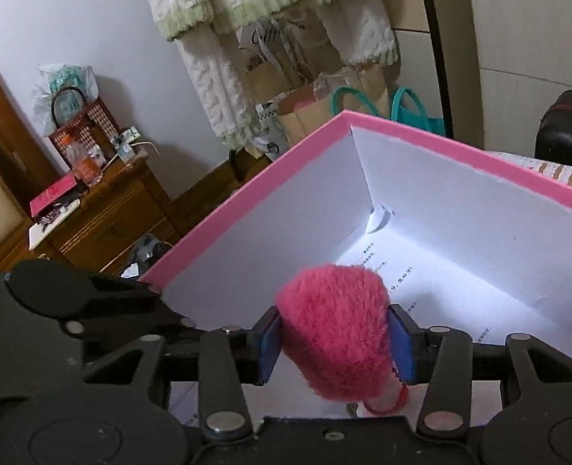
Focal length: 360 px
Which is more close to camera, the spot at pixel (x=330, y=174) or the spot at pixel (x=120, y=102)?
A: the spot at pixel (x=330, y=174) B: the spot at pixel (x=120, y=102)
A
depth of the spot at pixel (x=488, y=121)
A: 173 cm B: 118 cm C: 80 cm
C
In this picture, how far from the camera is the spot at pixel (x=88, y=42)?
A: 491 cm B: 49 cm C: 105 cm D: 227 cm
C
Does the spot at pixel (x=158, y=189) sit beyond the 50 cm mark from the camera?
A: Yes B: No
A
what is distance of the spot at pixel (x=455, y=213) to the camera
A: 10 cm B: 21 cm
B
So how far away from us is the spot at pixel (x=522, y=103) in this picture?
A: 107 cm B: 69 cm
B
